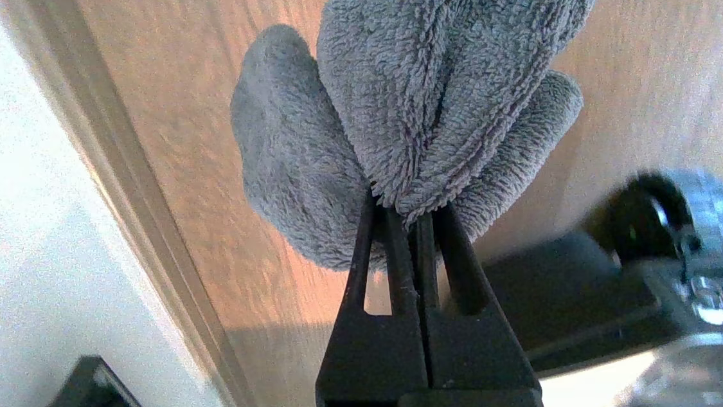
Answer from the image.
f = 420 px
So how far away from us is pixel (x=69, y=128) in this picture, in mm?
378 millimetres.

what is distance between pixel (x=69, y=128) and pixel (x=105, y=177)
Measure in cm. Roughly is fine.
6 centimetres

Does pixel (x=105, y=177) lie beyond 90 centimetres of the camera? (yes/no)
no

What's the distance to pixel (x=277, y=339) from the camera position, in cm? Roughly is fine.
The depth is 70 centimetres.

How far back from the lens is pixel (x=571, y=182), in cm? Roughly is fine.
Pixel (x=571, y=182) sits about 51 centimetres away.

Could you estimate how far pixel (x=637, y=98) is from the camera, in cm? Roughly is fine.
Roughly 45 centimetres from the viewpoint.

